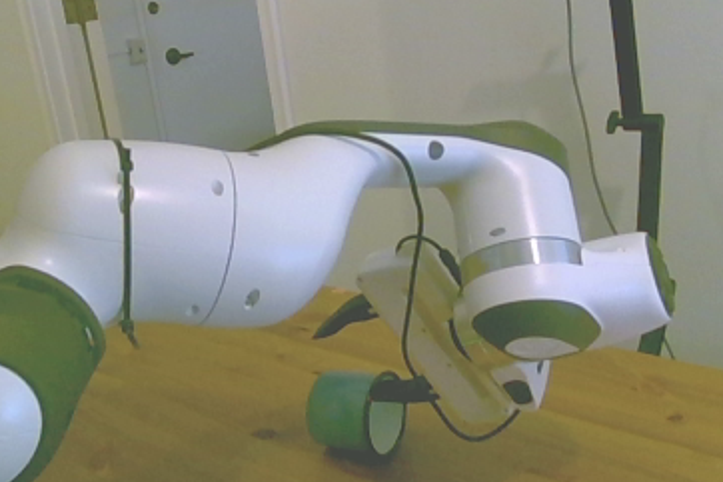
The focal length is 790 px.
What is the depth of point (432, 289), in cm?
70.1
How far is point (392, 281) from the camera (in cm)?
71.7
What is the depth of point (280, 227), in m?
0.441
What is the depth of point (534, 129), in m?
0.606
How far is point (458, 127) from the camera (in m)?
0.590
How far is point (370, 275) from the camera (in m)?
0.724
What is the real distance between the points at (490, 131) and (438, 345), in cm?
23.3
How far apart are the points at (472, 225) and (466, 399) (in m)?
0.240
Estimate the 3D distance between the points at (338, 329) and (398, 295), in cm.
9.7
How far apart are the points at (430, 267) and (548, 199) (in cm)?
14.9
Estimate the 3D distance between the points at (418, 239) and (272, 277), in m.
0.284
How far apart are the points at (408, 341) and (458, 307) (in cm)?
7.7
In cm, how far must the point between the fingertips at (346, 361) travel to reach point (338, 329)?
5.5
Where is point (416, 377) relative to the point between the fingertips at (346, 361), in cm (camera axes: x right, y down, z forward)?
7.0, 0.9, -3.0
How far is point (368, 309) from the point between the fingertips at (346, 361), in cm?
9.7
